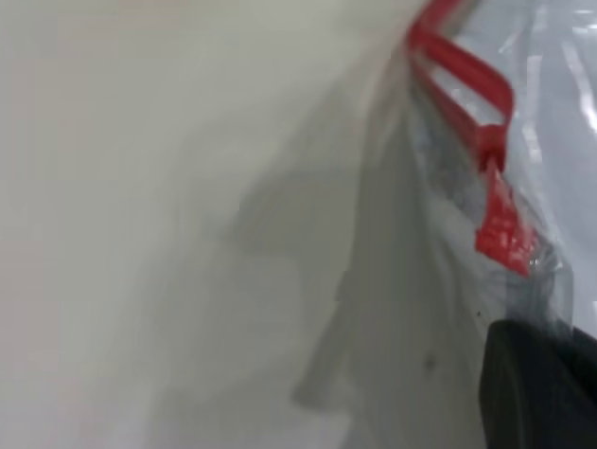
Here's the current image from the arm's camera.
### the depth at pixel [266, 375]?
About 16.4cm.

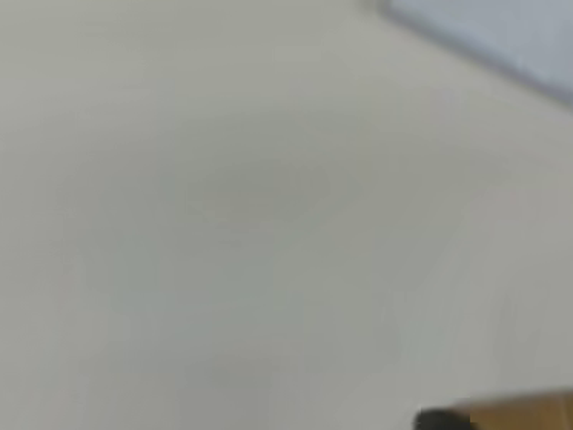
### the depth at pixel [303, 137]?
About 49.5cm.

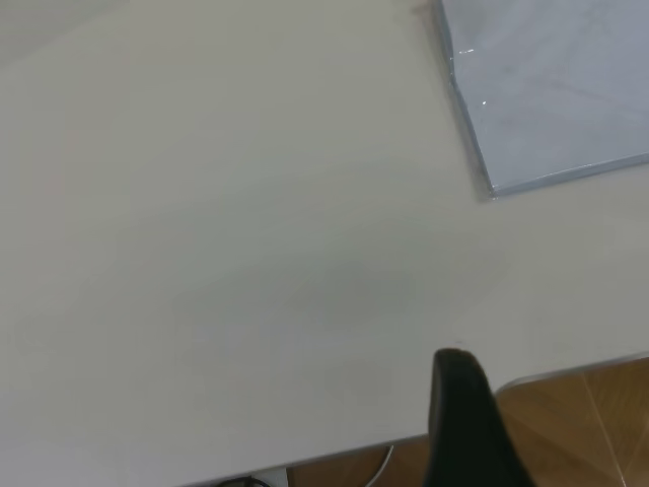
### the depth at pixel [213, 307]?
About 50.4cm.

